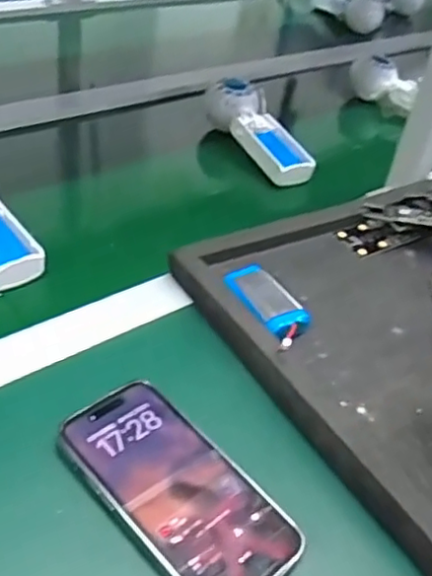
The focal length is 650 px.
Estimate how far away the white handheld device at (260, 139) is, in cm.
73.1
